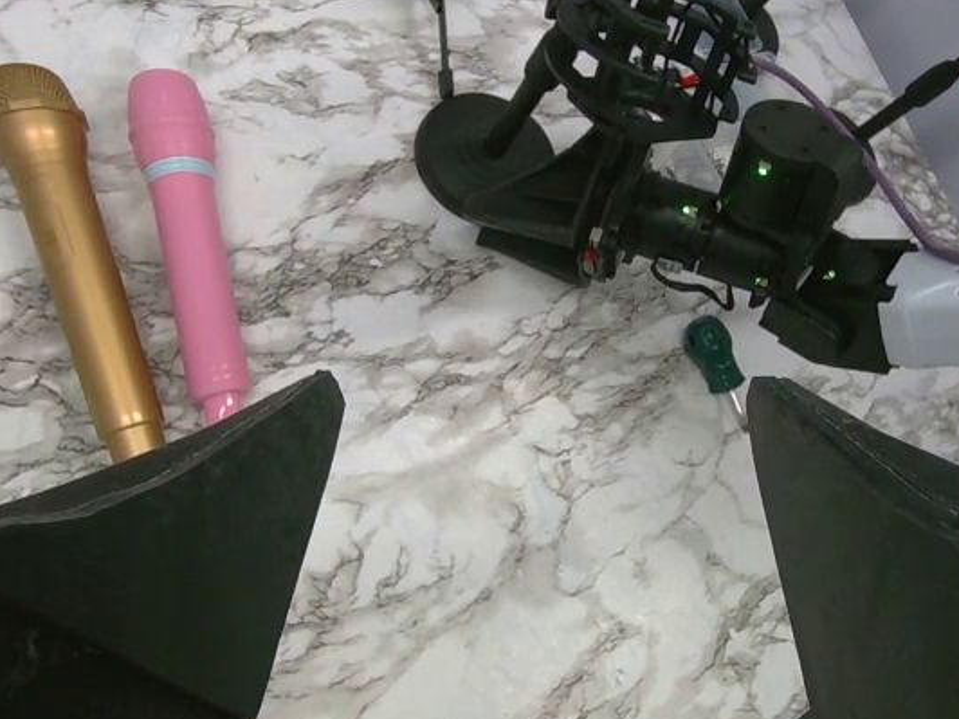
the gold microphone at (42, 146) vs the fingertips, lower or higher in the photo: higher
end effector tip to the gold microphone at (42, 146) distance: 14.9 inches
